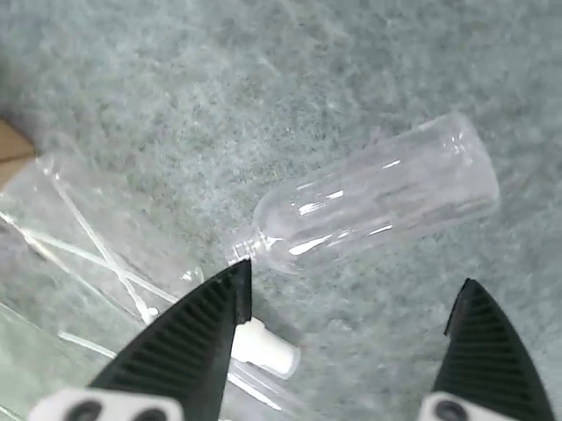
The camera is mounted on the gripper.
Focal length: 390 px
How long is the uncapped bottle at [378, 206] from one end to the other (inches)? about 5.1 in
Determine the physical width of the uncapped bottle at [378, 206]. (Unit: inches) about 1.8 in
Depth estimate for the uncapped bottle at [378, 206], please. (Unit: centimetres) about 18.8 cm
